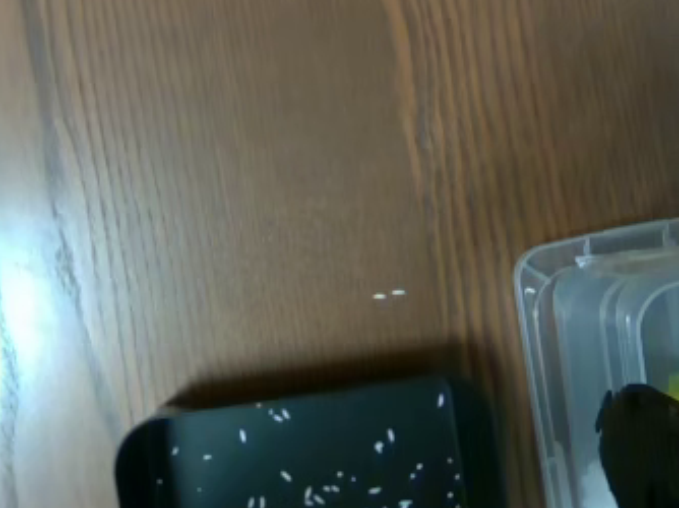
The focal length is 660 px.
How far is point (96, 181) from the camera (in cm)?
35.9
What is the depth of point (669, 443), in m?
0.080
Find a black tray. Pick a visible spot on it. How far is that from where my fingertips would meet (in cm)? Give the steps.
Where the fingertips would meet: pixel (276, 424), depth: about 9.5 cm
Black tray: pixel (316, 433), depth: about 36.0 cm
Forward = object depth - fingertip depth = 36.0 - 9.5 = 26.5 cm
Right of the fingertips: about 1.9 cm
Down from the fingertips: about 9.9 cm
Distance = sqrt(forward^2 + right^2 + down^2) = sqrt(26.5^2 + 1.9^2 + 9.9^2) = 28.4 cm
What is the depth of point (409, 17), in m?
0.367
